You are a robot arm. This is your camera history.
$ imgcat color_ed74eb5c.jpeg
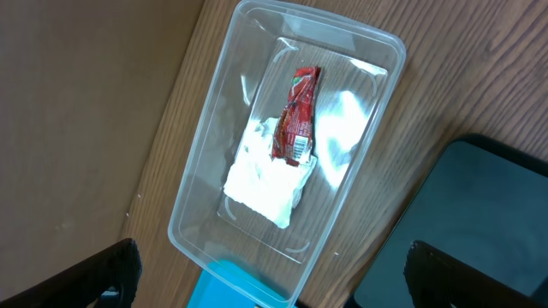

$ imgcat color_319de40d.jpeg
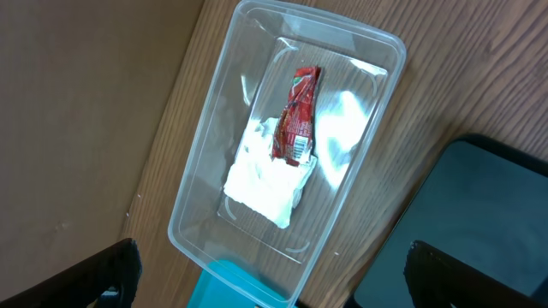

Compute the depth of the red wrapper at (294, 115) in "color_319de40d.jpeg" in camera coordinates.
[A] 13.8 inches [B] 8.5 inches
[A]
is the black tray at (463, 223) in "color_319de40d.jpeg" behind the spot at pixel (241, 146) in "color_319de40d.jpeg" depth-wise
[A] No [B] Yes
[A]
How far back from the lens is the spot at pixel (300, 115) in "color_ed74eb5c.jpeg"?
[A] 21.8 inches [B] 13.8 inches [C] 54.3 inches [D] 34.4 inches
[B]
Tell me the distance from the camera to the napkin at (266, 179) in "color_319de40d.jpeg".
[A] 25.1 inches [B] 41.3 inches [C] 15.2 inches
[C]
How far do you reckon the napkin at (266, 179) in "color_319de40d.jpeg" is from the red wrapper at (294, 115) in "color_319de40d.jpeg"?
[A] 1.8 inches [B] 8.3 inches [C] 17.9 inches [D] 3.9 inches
[D]
